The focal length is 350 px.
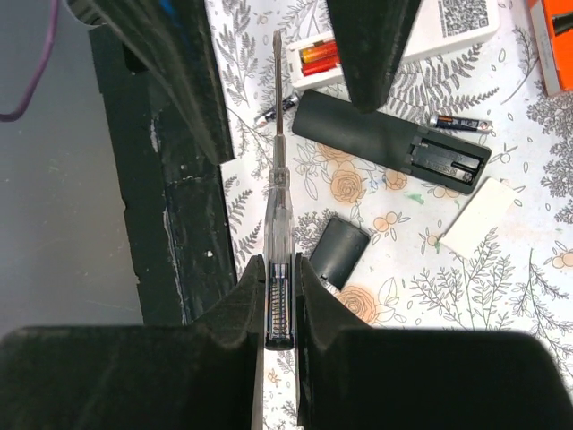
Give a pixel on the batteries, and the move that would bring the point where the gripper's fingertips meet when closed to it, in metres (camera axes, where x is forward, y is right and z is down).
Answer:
[318, 56], offset (0.121, 0.026, -0.144)

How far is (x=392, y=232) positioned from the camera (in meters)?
0.289

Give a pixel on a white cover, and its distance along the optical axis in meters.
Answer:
[472, 215], 0.265 meters

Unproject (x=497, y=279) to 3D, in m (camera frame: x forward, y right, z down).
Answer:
(0.268, 0.162, 0.047)

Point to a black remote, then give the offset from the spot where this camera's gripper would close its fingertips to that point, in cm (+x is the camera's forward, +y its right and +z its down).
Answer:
(358, 134), offset (12.6, 5.8, -8.5)

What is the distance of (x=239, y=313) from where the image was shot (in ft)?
0.280

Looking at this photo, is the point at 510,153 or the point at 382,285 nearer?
the point at 510,153

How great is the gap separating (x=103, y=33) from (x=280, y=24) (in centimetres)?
19.3

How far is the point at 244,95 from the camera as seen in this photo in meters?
0.314

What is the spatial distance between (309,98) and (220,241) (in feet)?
0.517

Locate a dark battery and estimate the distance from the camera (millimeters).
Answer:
(461, 121), 254 millimeters

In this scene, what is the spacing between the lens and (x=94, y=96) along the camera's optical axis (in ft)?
1.209

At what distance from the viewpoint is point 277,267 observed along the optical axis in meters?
0.127

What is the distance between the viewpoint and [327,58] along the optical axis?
269 mm

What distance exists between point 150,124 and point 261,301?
308 millimetres

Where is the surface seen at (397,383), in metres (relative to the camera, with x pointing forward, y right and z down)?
(0.031, 0.010, 0.015)

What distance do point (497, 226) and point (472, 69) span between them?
0.118 m

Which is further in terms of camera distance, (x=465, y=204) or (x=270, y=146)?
(x=270, y=146)

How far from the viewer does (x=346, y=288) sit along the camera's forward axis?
12.10 inches

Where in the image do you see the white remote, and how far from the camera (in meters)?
(439,22), 0.240 meters

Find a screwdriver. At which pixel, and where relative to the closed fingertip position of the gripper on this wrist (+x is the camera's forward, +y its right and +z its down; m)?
(277, 180), offset (-0.005, -0.003, -0.035)

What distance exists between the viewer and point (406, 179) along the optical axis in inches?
11.02

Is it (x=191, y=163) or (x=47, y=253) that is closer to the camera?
(x=191, y=163)
